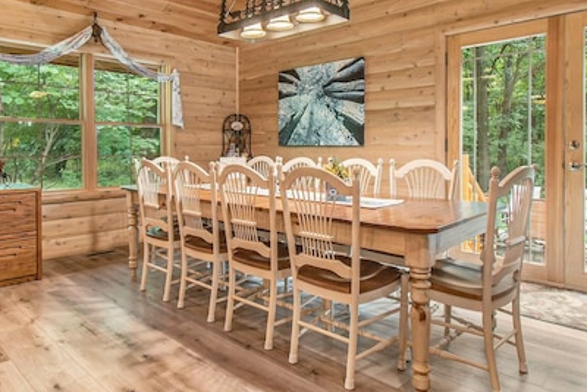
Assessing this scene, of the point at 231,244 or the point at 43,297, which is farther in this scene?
the point at 43,297

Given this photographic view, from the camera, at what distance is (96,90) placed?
193 inches

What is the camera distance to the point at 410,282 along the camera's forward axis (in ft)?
6.91

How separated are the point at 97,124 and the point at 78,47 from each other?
83cm

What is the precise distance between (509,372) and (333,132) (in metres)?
3.18

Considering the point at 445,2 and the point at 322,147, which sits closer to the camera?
the point at 445,2

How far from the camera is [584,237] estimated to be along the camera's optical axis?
3.54 metres

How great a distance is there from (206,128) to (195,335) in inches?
141

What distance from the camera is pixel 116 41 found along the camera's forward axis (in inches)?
193

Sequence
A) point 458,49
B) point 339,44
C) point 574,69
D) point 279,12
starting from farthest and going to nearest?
point 339,44 → point 458,49 → point 574,69 → point 279,12

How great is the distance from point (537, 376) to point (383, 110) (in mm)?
2900

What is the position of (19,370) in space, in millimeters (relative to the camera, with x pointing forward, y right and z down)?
(2387, -1391, 878)

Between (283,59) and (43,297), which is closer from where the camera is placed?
(43,297)

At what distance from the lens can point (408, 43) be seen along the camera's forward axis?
4.34 meters

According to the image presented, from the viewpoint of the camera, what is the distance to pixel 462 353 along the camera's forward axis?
2.56 meters

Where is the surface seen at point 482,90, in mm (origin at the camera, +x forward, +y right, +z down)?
(3999, 1684, -951)

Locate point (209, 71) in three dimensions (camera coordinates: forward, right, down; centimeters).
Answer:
(583, -110, -164)

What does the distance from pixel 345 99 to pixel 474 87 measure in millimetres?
1368

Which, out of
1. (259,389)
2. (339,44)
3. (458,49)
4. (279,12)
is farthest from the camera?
(339,44)

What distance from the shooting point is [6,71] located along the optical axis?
14.0ft

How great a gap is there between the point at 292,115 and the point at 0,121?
3.04m

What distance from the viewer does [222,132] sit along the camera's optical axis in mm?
6079

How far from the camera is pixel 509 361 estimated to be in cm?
247
